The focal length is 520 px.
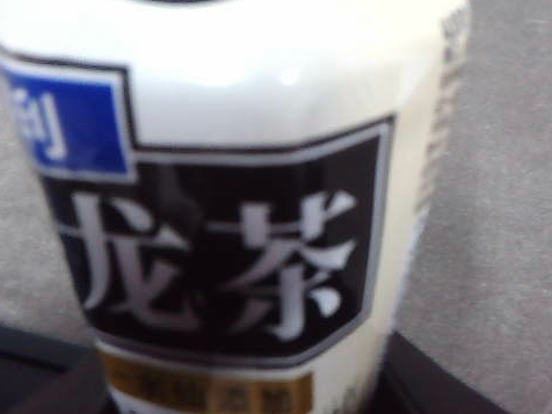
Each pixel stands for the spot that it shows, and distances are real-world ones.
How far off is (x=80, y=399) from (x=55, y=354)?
14.7 centimetres

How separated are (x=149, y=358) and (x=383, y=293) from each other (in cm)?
3.1

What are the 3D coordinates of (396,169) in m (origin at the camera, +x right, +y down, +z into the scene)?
(0.013, -0.004, 0.059)

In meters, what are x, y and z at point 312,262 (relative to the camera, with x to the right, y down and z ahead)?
(0.004, 0.006, 0.058)

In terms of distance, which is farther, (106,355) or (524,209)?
(524,209)

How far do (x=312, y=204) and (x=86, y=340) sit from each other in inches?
7.64

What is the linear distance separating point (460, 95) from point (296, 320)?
1.005ft

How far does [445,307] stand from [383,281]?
6.97 inches

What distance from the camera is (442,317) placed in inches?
9.04

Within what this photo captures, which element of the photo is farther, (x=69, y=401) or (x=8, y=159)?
(x=8, y=159)

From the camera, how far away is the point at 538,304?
0.768ft

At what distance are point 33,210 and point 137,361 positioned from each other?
0.758ft

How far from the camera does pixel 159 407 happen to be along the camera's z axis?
0.070 metres

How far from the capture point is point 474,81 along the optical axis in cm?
34.4

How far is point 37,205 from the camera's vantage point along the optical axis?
0.271 metres

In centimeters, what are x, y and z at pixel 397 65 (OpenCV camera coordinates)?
(1.2, -1.4, 5.2)

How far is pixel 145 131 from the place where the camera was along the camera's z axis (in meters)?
0.048

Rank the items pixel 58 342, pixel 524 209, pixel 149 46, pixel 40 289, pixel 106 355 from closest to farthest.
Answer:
pixel 149 46
pixel 106 355
pixel 58 342
pixel 40 289
pixel 524 209

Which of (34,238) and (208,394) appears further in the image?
(34,238)

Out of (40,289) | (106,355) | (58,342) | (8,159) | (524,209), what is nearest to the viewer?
(106,355)

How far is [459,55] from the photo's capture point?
0.366 m

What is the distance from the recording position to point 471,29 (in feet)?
1.268

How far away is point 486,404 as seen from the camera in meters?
0.079
